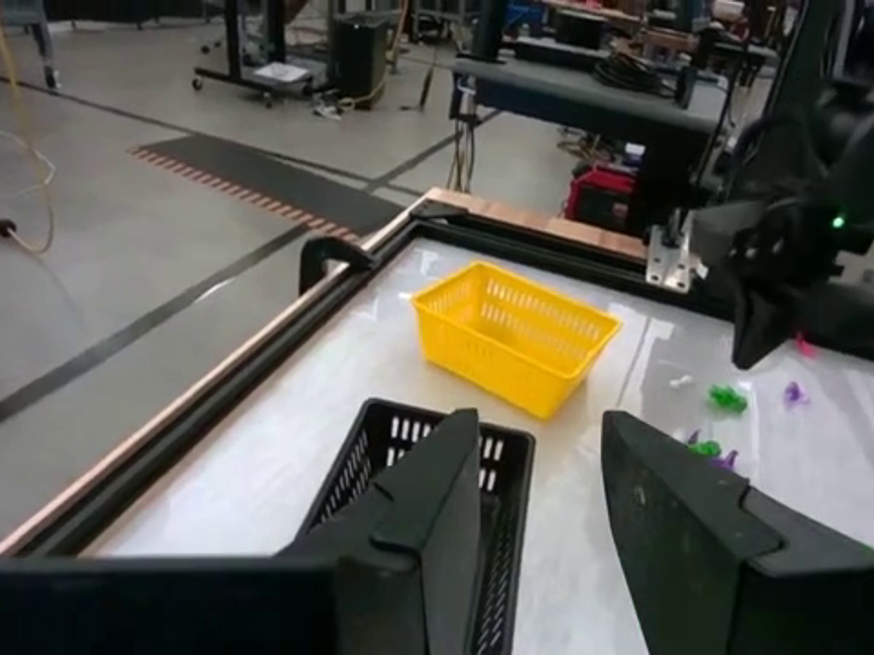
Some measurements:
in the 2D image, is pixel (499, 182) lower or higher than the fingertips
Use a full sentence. Pixel (499, 182) is higher in the 2D image.
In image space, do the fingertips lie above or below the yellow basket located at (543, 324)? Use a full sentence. The fingertips appear below the yellow basket located at (543, 324) in the frame.
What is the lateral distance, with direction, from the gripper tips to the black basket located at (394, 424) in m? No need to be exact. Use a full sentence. Lining my fingers up with the black basket located at (394, 424) takes a sideways move of 0.07m to the left.
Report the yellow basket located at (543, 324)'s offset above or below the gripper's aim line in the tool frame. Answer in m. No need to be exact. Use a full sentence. The up/down offset of the yellow basket located at (543, 324) from the tool axis, in the gripper's own frame, is 0.12m down.
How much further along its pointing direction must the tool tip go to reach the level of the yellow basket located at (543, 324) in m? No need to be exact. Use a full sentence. The axial distance from the jaws to the yellow basket located at (543, 324) is 0.42m.
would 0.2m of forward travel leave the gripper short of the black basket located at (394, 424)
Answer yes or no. yes
